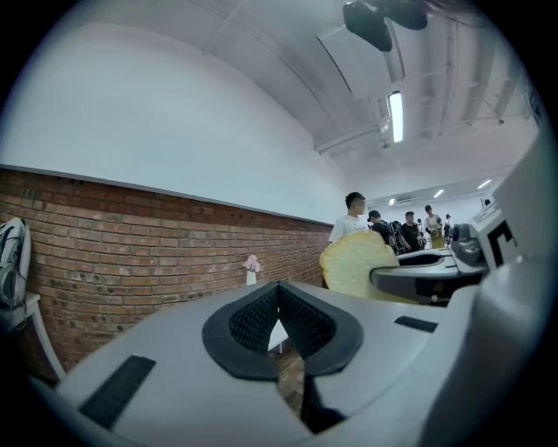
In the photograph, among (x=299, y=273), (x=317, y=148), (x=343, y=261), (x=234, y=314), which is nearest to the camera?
(x=234, y=314)

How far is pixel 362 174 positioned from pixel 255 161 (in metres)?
3.566

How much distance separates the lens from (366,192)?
3329mm

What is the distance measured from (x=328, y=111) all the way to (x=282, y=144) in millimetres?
1342

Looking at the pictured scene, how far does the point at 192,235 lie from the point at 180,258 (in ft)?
0.538

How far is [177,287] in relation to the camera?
0.633 m

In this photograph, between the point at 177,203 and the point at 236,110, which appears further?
the point at 236,110

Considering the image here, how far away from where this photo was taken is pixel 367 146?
2.612 meters

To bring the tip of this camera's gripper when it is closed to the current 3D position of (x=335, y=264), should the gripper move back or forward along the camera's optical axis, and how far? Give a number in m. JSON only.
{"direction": "forward", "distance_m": 0.070}

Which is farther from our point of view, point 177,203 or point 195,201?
point 195,201

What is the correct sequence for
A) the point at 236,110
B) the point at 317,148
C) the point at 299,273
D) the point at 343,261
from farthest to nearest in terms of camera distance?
the point at 317,148 → the point at 299,273 → the point at 236,110 → the point at 343,261

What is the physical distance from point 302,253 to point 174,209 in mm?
1471

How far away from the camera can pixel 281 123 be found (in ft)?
4.775

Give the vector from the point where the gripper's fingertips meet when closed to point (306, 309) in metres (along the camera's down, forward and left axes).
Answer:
(0.002, -0.037, -0.009)

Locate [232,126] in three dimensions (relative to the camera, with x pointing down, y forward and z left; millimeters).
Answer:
(-769, 895, 375)

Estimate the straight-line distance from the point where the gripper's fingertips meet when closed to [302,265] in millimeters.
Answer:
1655

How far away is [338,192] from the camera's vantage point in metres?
2.909

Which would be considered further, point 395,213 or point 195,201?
point 395,213

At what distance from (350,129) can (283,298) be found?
321.0 centimetres

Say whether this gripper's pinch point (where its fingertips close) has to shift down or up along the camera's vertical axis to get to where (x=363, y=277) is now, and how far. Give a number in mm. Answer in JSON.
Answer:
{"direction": "down", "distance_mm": 23}

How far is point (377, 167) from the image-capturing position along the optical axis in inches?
119.90

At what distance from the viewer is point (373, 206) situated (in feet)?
13.184

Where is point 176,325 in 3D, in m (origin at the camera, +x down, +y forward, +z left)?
(0.055, 0.048, 0.054)

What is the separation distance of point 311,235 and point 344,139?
171.2cm

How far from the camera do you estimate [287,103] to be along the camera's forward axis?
162.1 centimetres

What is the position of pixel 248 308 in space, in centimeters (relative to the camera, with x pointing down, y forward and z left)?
(5.4, 7.2, 1.9)

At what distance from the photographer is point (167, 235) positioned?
643 millimetres
